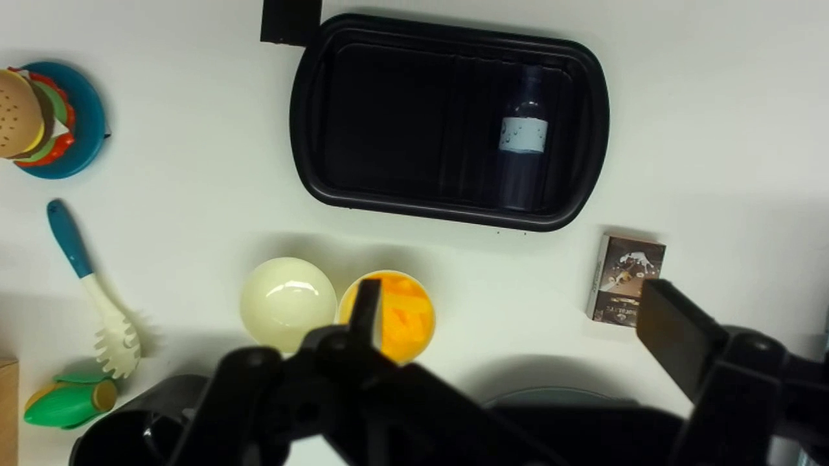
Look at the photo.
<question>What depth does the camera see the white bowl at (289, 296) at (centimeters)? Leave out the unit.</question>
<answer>42.0</answer>
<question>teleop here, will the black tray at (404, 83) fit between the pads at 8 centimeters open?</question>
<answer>No</answer>
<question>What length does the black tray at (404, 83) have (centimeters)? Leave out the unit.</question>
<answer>25.9</answer>
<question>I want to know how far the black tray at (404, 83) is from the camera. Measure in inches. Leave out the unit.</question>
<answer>16.0</answer>
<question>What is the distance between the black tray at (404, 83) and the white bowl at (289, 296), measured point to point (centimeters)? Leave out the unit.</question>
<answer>21.1</answer>
